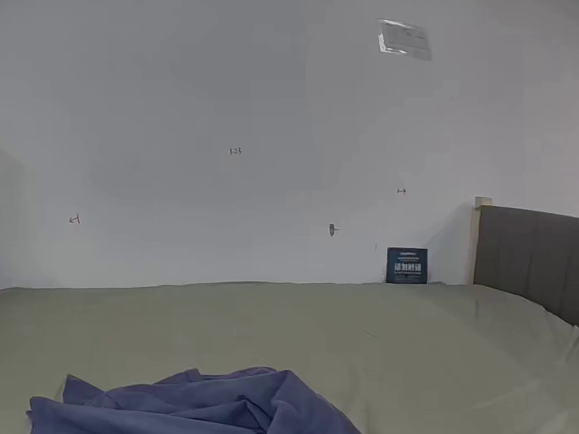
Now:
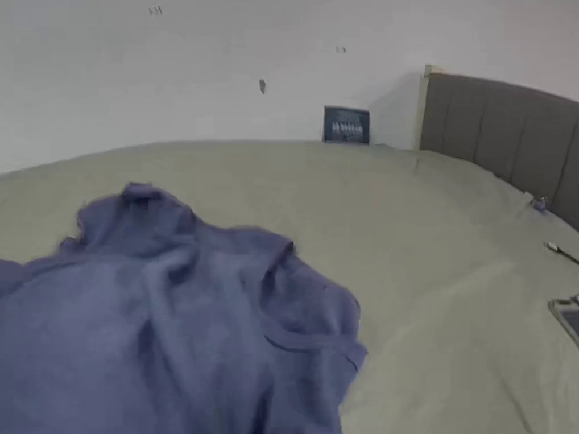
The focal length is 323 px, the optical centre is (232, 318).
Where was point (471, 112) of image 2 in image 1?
[518, 243]
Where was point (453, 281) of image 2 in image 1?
out of view
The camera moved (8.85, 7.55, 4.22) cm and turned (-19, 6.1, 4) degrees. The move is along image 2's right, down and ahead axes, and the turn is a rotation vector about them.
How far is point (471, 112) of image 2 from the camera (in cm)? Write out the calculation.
Same point in image 1: (518, 243)
Lens distortion: too large to triangulate
Depth by eye ≈ 67.8 cm
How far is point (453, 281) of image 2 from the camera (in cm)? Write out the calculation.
Same point in image 1: out of view, so can't triangulate
Depth by eye ≈ 32.4 cm
